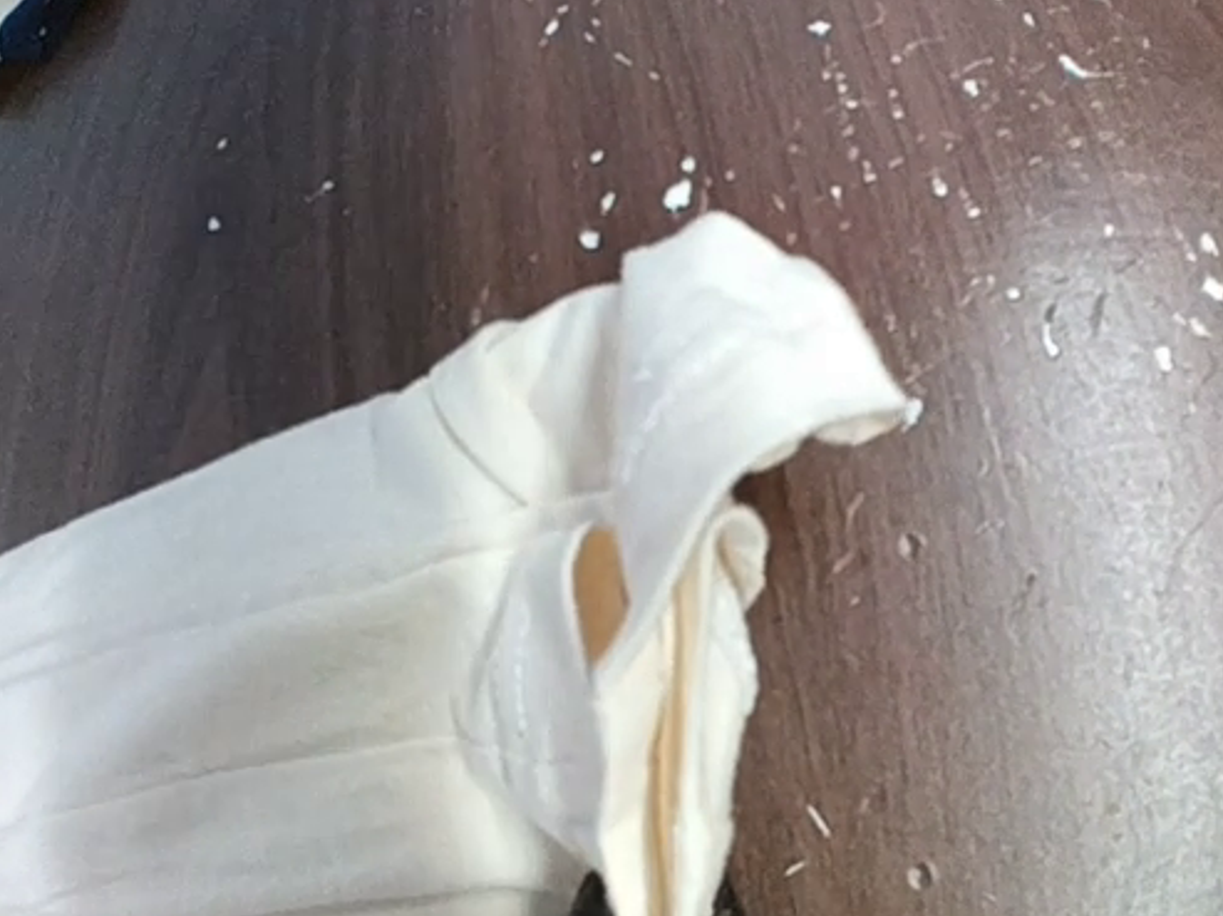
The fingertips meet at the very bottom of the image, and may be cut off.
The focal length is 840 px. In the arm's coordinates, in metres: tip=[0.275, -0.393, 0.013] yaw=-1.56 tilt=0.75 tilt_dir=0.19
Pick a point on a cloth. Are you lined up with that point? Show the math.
Cloth: pixel (261, 760)
Spot straight below the gripper: (665, 902)
Gap right in the image ≈ -0.051 m
Gap up in the image ≈ 0.017 m
Image right, in the arm's axes = (cos(yaw), sin(yaw)) = (cos(-1.56), sin(-1.56)) = (0.011, -1.000)
Image up, in the arm's axes = (-sin(yaw), cos(yaw)) = (1.000, 0.011)
Move = gap right × image right + gap up × image up = -0.051 × (0.011, -1.000) + 0.017 × (1.000, 0.011) = (0.016, 0.051) m
Goal = tip + move = (0.275, -0.393) + (0.016, 0.051) = (0.291, -0.342) m
Length of the move = √(0.016² + 0.051²) = 0.053 m
Lined up (within 0.02 m)? 0.053 ≥ 0.02, so no
